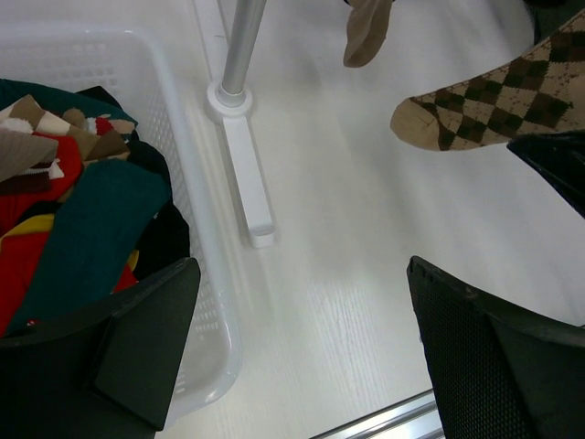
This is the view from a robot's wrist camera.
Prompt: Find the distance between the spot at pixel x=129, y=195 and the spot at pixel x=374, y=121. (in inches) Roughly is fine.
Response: 13 in

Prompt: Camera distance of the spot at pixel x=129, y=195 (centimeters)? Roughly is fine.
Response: 33 cm

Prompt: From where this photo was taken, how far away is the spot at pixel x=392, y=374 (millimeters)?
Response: 416 mm

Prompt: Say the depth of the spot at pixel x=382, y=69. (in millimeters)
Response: 532 mm

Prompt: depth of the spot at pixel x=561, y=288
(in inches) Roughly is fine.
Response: 20 in

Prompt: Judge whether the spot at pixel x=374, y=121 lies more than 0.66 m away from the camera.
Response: no

